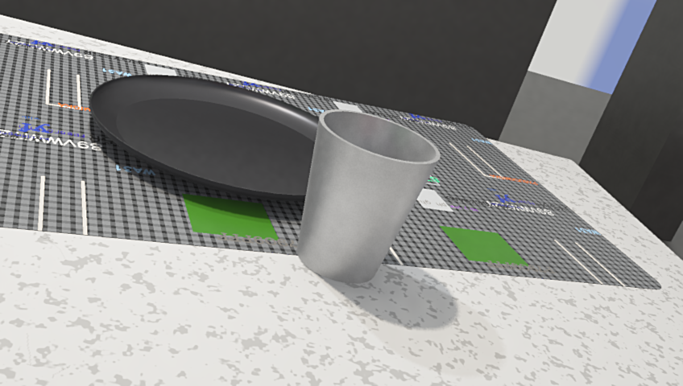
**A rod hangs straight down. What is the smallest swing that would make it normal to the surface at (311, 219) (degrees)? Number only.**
83

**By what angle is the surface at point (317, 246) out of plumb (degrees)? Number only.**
7

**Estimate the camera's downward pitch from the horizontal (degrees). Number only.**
22

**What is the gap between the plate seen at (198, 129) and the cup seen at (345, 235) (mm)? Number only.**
29

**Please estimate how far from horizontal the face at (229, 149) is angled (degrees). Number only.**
0

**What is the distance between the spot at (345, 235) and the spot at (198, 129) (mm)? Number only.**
249

